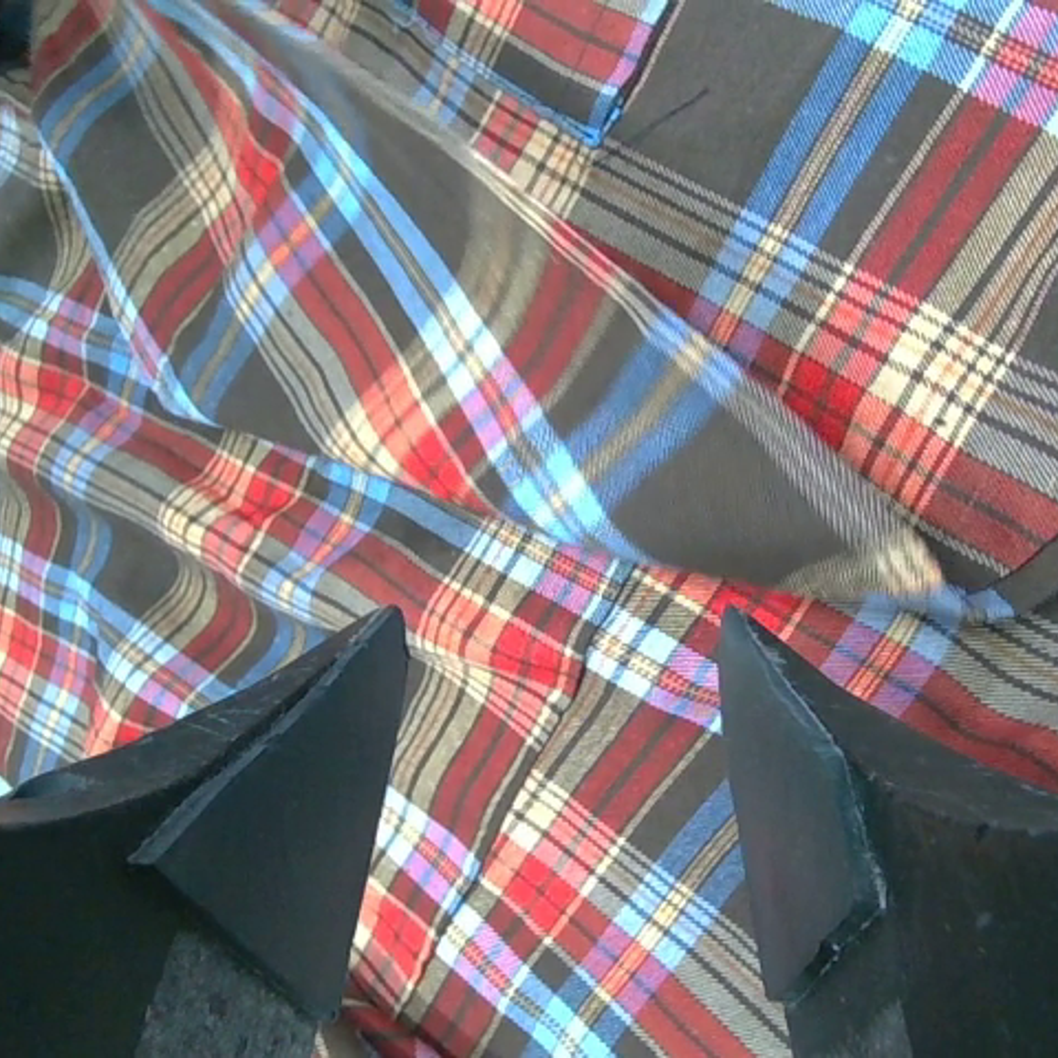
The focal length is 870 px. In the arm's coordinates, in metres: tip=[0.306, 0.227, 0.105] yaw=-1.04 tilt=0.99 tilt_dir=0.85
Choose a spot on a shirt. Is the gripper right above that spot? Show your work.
Shirt: at (563, 329)
Where the gripper would land: (710, 609)
Offset right in the picture ≈ -0.027 m
Offset up in the picture ≈ 0.069 m
Picture right, in the arm's axes = (cos(yaw), sin(yaw)) = (cos(-1.04), sin(-1.04)) = (0.506, -0.862)
Picture up, in the arm's axes = (-sin(yaw), cos(yaw)) = (0.862, 0.506)
Move = offset right × picture right + offset up × picture up = -0.027 × (0.506, -0.862) + 0.069 × (0.862, 0.506) = (0.046, 0.058) m
Goal = tip + move = (0.306, 0.227) + (0.046, 0.058) = (0.352, 0.285) m
Length of the move = √(0.046² + 0.058²) = 0.074 m
Lined up (within 0.02 m)? 0.074 ≥ 0.02, so no
